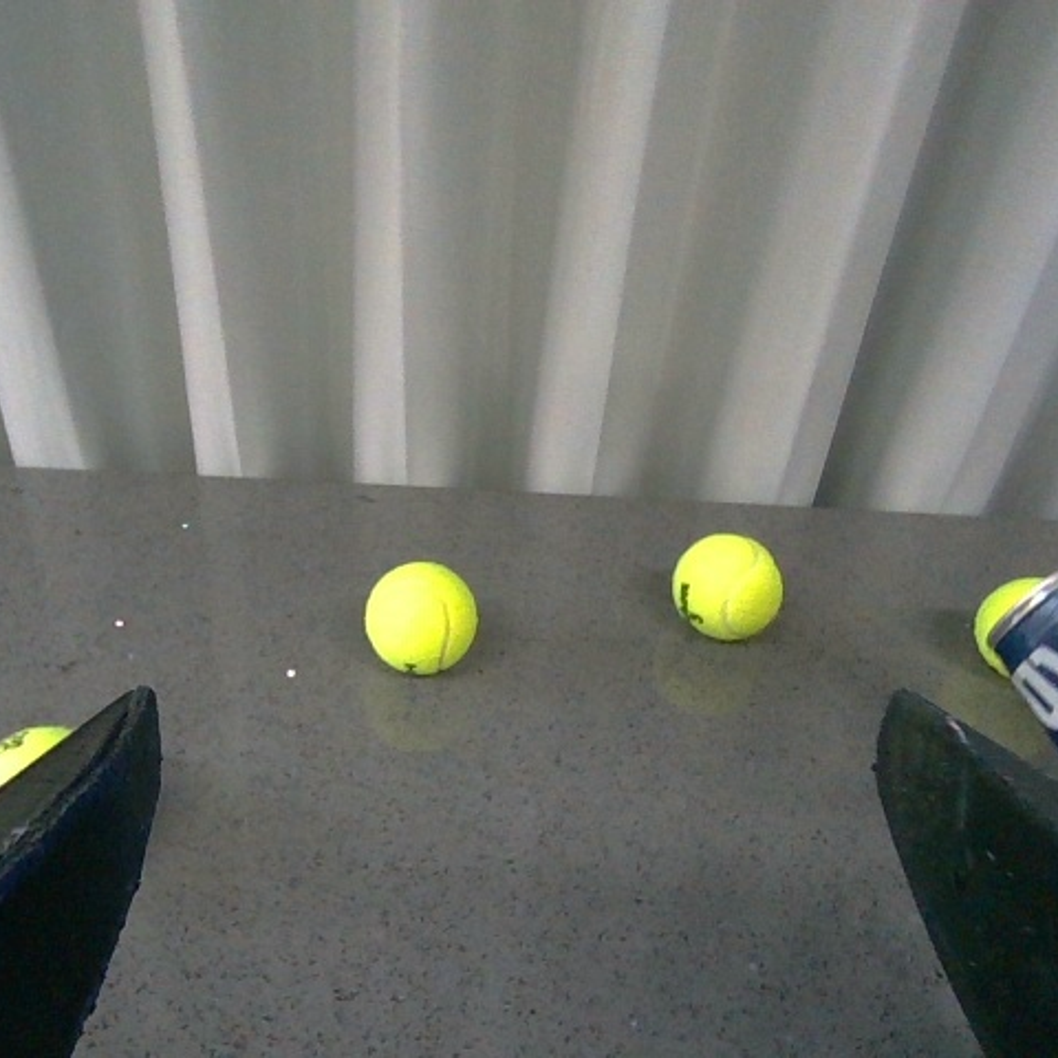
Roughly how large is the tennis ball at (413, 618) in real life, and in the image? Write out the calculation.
Physical size ≈ 6.5 cm
Opposite edges: (366, 618), (477, 618)
Size in pixels = 477 - 366 = 111 px
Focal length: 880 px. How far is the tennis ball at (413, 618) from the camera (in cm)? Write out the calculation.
Distance = focal length × physical size / size in pixels = 880 × 6.5 / 111 = 51.5 cm
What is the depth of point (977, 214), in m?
0.629
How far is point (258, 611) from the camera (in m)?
0.587
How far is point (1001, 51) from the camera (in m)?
0.579
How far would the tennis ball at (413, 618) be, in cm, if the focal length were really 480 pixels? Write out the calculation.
Distance = focal length × physical size / size in pixels = 480 × 6.5 / 111 = 28.1 cm
